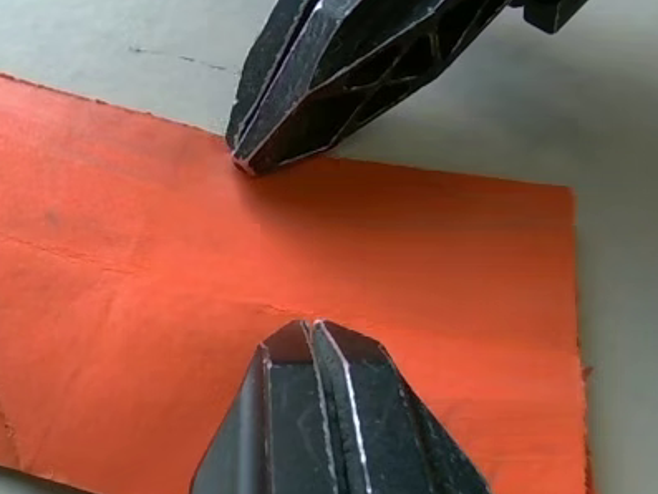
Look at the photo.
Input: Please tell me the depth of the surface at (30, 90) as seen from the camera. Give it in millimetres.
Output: 125 millimetres.
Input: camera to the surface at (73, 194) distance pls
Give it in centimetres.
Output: 11.1 centimetres.
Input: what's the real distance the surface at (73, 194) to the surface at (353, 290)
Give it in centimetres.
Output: 5.1 centimetres.
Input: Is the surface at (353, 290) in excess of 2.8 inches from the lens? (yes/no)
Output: Yes.
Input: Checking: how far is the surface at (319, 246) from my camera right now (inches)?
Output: 4.6 inches.
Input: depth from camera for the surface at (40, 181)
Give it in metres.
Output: 0.111 metres.
